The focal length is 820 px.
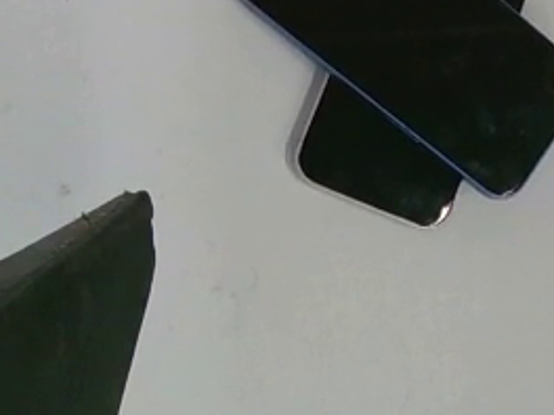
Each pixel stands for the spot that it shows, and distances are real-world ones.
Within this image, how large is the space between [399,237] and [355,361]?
5.3 cm

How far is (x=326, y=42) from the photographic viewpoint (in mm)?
323

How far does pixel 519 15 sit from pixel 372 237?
0.114m

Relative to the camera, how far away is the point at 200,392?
0.327 meters

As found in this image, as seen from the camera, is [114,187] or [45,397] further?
[114,187]

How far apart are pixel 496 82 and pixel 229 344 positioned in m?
0.150

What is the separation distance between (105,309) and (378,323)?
22.4 cm

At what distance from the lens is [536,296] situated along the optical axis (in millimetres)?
361

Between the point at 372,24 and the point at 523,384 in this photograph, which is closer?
the point at 372,24

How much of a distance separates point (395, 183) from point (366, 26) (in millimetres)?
66

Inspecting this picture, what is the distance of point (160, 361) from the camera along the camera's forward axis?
32.3cm

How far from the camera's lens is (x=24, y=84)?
30.8 centimetres

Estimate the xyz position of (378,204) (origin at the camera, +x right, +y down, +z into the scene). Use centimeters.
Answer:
(4.2, -0.1, 33.5)

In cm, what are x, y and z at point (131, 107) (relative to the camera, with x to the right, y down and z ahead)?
(-5.4, -3.8, 31.7)

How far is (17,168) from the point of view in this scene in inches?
12.15

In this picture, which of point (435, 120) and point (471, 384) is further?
point (471, 384)

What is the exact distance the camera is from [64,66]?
1.021 ft

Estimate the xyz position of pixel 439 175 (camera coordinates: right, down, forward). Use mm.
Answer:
(69, -14, 340)

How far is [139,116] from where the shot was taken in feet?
1.044

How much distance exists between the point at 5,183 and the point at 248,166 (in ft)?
0.286

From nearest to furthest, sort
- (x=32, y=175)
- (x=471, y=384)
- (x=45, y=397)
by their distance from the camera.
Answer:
(x=45, y=397) → (x=32, y=175) → (x=471, y=384)

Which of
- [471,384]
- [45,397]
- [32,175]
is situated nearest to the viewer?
[45,397]

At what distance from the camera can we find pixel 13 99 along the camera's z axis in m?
0.307
